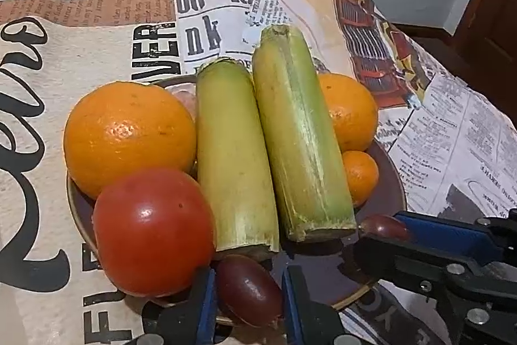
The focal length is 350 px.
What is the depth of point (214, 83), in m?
0.179
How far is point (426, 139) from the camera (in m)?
0.260
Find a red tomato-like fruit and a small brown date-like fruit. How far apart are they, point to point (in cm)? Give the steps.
Red tomato-like fruit: at (153, 223), depth ~ 11.1 cm
Small brown date-like fruit: at (247, 289), depth ~ 11.7 cm
Gap in the image plane ~ 3.9 cm
Depth gap = 11.7 - 11.1 = 0.6 cm
Straight-line distance = sqrt(gap in the image plane**2 + depth gap**2) = sqrt(3.9**2 + 0.6**2) = 3.9 cm
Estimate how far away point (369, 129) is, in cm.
20.4
